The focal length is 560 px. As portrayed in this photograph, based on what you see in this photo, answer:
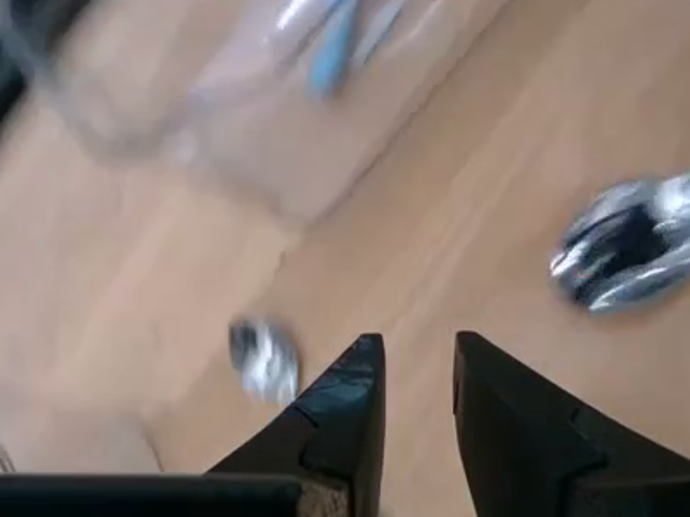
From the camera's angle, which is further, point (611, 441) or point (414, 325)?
point (414, 325)

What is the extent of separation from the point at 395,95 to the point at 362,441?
22.7 centimetres

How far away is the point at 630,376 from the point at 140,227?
261mm

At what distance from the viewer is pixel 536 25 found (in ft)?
0.802

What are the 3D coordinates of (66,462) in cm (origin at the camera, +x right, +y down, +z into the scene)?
(-14.6, 10.7, 29.5)

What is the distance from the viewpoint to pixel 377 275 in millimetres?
243

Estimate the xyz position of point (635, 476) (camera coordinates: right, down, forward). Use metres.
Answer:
(0.029, 0.022, 0.055)

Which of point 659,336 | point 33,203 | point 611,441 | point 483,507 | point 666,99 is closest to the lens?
point 611,441

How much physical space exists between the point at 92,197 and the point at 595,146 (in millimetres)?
291

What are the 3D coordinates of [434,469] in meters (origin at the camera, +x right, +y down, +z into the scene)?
(0.034, 0.079, 0.208)

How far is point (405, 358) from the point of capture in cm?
22.6

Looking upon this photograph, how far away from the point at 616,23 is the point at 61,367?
1.081 feet

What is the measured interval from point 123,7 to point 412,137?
27.2 cm

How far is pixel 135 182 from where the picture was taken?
0.339 m

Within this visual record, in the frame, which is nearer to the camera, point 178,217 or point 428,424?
point 428,424

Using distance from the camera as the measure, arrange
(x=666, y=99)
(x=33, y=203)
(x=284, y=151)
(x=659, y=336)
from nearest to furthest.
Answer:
1. (x=659, y=336)
2. (x=666, y=99)
3. (x=284, y=151)
4. (x=33, y=203)

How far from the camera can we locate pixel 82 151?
37.5cm

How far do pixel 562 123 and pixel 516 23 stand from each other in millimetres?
57

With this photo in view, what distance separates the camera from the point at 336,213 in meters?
0.263

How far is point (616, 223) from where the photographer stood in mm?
198

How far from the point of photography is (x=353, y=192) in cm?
26.2

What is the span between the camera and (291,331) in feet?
0.839

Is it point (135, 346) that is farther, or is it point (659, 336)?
point (135, 346)
